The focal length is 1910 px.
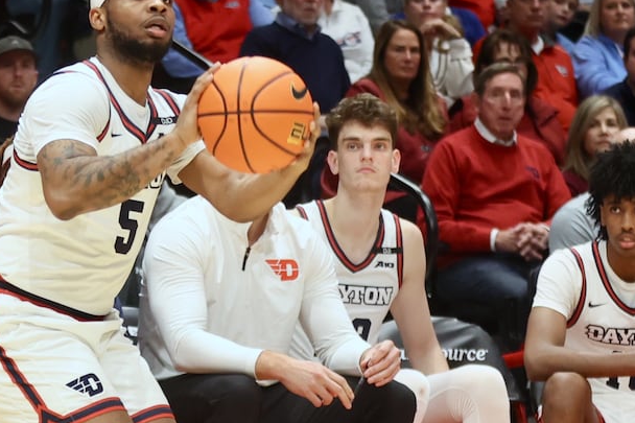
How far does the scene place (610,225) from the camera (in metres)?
7.70

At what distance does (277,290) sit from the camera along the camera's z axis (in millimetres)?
7111

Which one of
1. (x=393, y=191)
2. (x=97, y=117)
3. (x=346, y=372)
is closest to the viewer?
(x=97, y=117)

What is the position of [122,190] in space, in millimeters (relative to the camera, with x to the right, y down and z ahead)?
(-491, -53, 4809)

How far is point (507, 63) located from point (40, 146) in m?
5.06

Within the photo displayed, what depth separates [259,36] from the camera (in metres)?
10.6

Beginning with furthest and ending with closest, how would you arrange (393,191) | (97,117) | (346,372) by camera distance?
(393,191) → (346,372) → (97,117)

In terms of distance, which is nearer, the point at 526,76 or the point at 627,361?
the point at 627,361

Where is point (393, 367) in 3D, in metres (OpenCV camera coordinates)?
(0.26, 0.53, 6.59)

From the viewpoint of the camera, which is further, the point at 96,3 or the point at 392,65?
the point at 392,65

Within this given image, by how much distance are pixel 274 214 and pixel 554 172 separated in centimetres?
304

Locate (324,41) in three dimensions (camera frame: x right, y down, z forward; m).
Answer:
(0.04, -0.95, 10.69)

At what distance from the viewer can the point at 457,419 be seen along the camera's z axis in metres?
7.21

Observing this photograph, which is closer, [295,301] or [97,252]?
[97,252]

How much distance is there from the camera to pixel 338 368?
7109 mm

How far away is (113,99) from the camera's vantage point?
5292 millimetres

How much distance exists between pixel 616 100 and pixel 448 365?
9.08 ft

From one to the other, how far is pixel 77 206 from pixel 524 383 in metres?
4.09

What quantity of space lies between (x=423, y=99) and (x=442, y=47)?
678 millimetres

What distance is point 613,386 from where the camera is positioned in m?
7.82

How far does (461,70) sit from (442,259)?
158 cm

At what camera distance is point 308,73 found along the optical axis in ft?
34.6

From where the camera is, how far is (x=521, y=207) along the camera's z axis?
9559mm
